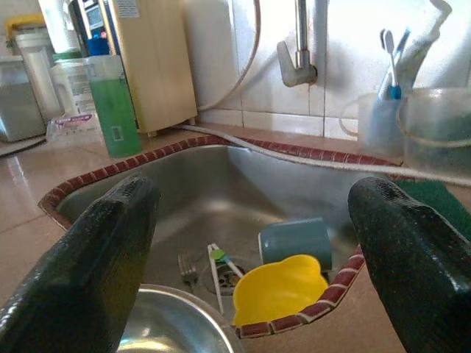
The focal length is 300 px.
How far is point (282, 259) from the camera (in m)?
0.405
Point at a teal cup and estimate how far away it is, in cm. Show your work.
Pixel: (295, 239)
Endpoints: (259, 253), (330, 243)
Size in the image = √((330 − 259)² + (253 − 243)²) = 72 px
Actual size ≈ 9.8 cm
Depth = focal length × actual size ÷ size in the image = 300 × 9.8 ÷ 72 = 40.8 cm
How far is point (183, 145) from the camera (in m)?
0.597
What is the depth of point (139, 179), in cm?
9.2
